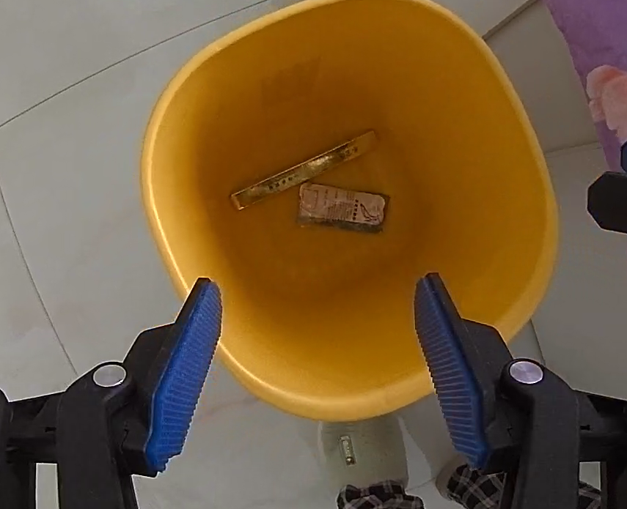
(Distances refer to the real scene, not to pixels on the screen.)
1. Measure point (50, 362) to point (348, 173), straight line.
They're about 510 millimetres apart.
2. Which has the larger distance to the camera, point (348, 173) or point (382, 47)?
I'd go with point (348, 173).
3. Let me know the depth of point (241, 116).
I'd estimate 319 millimetres.
